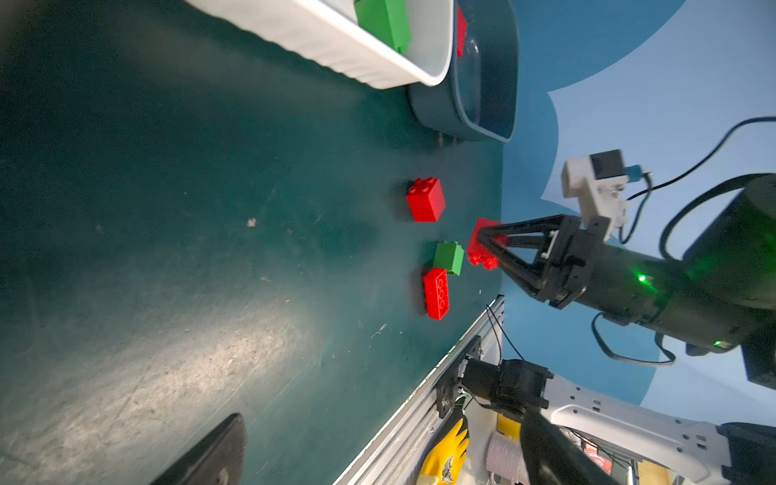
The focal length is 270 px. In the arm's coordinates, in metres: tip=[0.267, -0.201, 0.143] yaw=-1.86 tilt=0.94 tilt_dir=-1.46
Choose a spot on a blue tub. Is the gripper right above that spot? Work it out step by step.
Blue tub: at (445, 102)
Going straight down, the gripper lands at: (216, 328)
Offset right in the picture: about 0.209 m
Offset up in the picture: about 0.177 m
Picture right, in the arm's axes = (cos(yaw), sin(yaw)) = (cos(-1.86), sin(-1.86)) = (-0.285, -0.958)
Picture up, in the arm's axes = (-sin(yaw), cos(yaw)) = (0.958, -0.285)
Move = offset right * picture right + offset up * picture up = 0.209 * (-0.285, -0.958) + 0.177 * (0.958, -0.285) = (0.110, -0.251) m
New position = tip + move = (0.267, -0.201) + (0.110, -0.251) = (0.377, -0.452) m
Length of the move = sqrt(0.110^2 + (-0.251)^2) = 0.274 m
Lined up (within 0.02 m)? 0.274 >= 0.02, so no
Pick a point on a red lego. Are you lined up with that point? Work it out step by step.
Red lego: at (424, 196)
Going straight down, the gripper lands at: (216, 328)
Offset right in the picture: about 0.219 m
Offset up in the picture: about 0.090 m
Picture right, in the arm's axes = (cos(yaw), sin(yaw)) = (cos(-1.86), sin(-1.86)) = (-0.285, -0.958)
Picture up, in the arm's axes = (-sin(yaw), cos(yaw)) = (0.958, -0.285)
Move = offset right * picture right + offset up * picture up = 0.219 * (-0.285, -0.958) + 0.090 * (0.958, -0.285) = (0.024, -0.235) m
New position = tip + move = (0.267, -0.201) + (0.024, -0.235) = (0.291, -0.436) m
Length of the move = sqrt(0.024^2 + (-0.235)^2) = 0.236 m
Lined up (within 0.02 m)? 0.236 >= 0.02, so no
